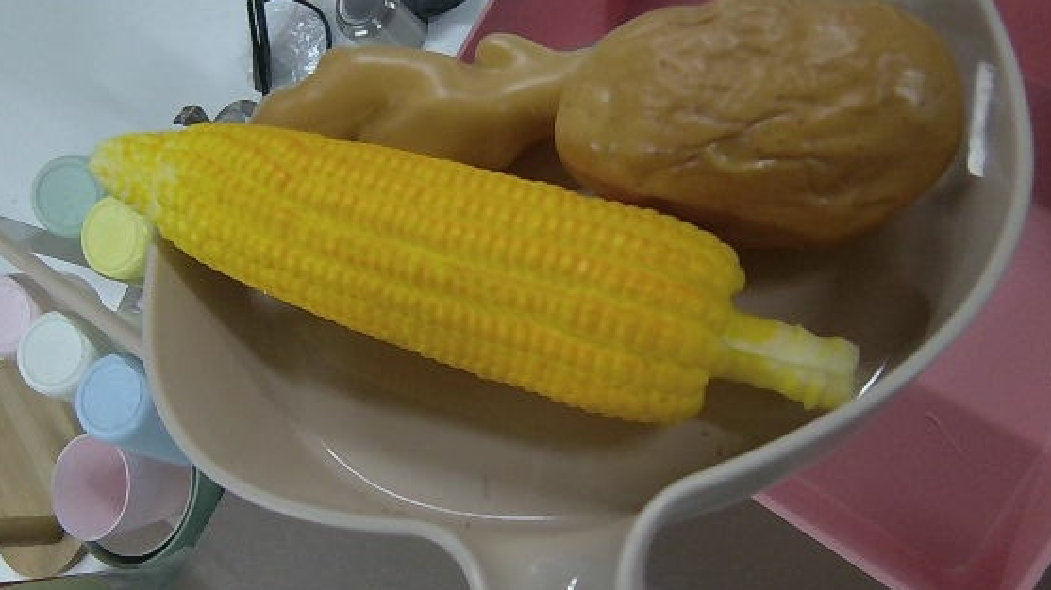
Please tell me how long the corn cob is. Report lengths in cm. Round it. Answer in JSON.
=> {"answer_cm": 17}
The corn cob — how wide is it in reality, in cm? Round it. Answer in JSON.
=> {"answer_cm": 4}
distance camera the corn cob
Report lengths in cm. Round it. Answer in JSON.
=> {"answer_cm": 17}
